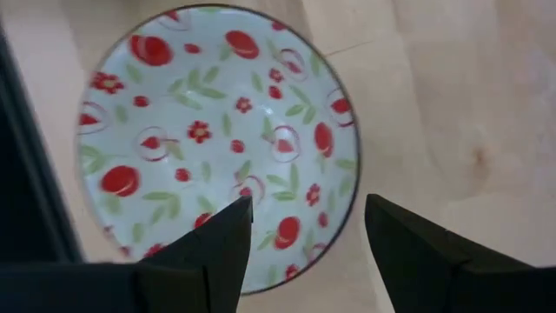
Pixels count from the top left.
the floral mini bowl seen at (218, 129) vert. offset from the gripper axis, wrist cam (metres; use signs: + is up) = 0.015
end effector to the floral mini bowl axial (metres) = 0.060
